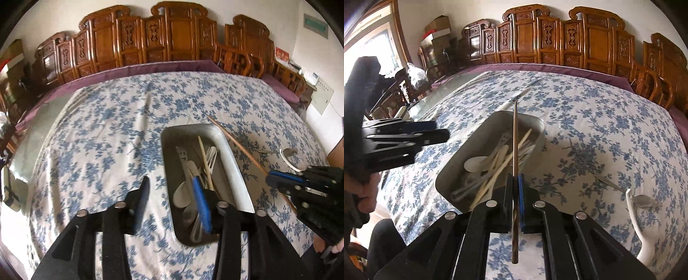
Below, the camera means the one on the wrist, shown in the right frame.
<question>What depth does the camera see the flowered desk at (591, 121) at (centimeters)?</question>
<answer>30.1 cm</answer>
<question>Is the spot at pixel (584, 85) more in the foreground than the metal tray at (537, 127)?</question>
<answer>No</answer>
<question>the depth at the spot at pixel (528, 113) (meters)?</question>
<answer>0.354 m</answer>
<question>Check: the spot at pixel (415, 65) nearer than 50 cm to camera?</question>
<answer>No</answer>
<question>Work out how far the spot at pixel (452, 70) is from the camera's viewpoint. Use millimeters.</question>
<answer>1407 mm</answer>
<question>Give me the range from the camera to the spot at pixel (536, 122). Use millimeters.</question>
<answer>255 mm</answer>
